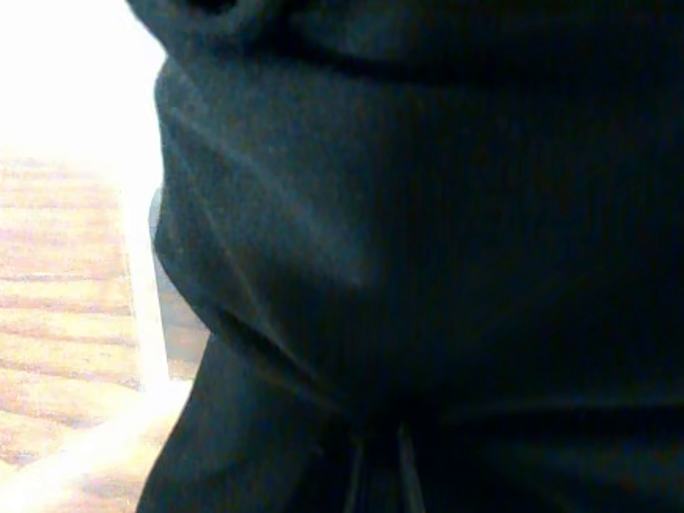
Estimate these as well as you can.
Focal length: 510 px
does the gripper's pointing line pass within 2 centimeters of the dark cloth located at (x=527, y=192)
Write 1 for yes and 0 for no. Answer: 0
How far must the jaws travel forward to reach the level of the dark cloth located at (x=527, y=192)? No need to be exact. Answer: 0.05 meters
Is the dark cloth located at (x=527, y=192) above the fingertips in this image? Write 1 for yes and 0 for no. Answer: 1
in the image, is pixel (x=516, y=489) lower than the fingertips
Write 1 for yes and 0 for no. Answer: 1
